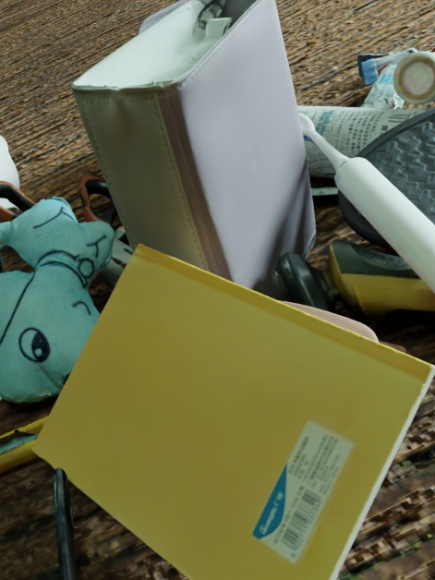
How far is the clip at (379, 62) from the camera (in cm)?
81.6
